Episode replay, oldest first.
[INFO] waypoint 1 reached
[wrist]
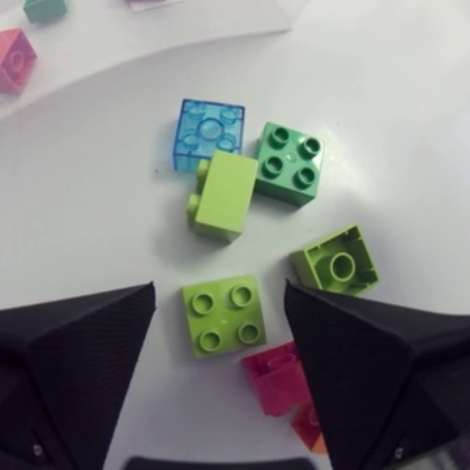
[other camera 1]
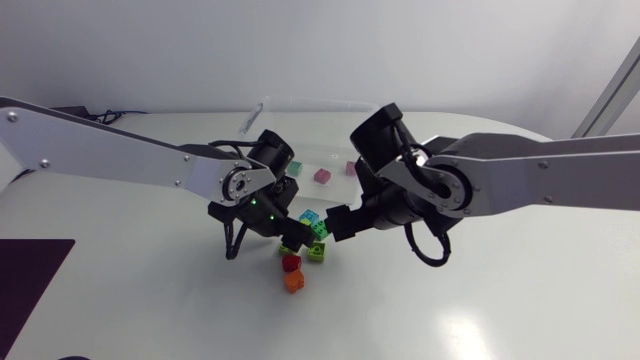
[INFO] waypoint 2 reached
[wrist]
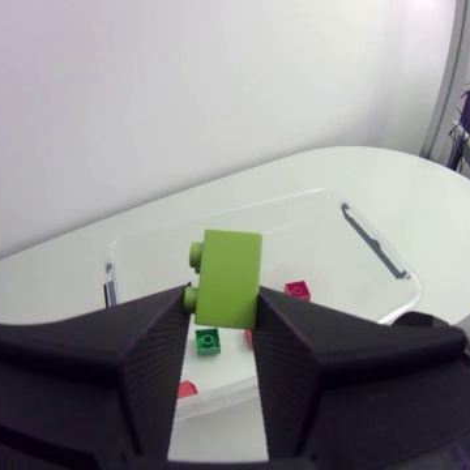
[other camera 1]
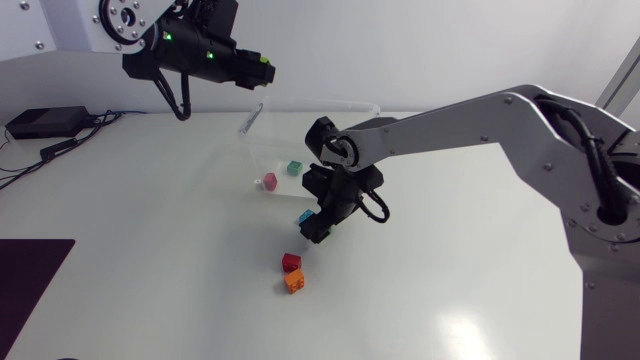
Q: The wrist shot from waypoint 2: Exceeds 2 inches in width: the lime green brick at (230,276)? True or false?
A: False.
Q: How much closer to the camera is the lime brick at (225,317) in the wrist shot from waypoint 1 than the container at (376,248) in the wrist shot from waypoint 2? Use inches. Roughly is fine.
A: 7 inches.
